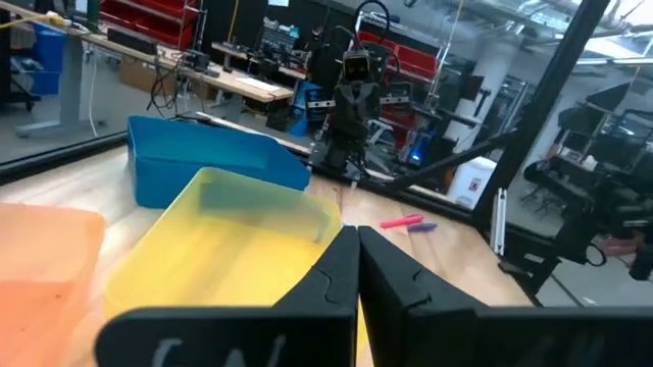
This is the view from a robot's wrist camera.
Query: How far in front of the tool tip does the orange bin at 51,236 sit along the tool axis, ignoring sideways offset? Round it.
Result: 14 cm
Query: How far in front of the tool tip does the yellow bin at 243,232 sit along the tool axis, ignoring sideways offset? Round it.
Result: 29 cm
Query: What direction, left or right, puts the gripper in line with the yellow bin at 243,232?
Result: left
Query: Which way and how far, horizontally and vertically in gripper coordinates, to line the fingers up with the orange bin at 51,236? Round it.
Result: 24 cm left, 7 cm down
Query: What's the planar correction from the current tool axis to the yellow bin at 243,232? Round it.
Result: 13 cm left, 15 cm down
